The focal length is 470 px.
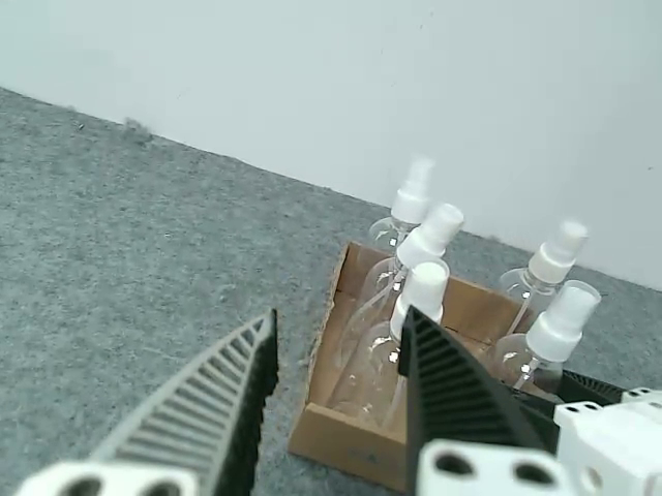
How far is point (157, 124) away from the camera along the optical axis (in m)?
0.490

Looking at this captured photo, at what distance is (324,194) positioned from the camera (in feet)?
1.659

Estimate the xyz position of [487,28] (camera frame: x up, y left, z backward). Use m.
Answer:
(0.191, -0.137, -0.404)

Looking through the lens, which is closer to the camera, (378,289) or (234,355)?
(234,355)

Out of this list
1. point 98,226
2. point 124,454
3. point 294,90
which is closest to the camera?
point 124,454

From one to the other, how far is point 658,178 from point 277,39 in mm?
401

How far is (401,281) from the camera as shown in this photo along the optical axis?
0.913 ft

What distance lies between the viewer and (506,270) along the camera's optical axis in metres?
0.497

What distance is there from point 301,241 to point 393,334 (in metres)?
0.220

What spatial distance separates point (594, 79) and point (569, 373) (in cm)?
28.4

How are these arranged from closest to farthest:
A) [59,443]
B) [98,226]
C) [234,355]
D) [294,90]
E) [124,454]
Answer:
[124,454]
[234,355]
[59,443]
[98,226]
[294,90]

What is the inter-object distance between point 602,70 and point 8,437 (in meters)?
0.514

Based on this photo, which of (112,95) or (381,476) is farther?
(112,95)

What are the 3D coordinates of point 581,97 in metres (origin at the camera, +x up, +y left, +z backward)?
(0.140, -0.234, -0.432)

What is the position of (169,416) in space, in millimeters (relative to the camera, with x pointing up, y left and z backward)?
(-31, 29, -86)

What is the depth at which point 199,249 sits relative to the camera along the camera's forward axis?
386 millimetres

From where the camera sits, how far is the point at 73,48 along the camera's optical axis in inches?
17.74

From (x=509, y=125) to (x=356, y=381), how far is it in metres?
0.320

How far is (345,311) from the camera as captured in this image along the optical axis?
37.7 centimetres

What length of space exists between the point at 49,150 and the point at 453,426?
46.0 cm

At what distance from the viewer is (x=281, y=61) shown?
17.30 inches

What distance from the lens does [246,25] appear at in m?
0.422

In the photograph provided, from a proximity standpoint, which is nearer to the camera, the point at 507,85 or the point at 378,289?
the point at 378,289
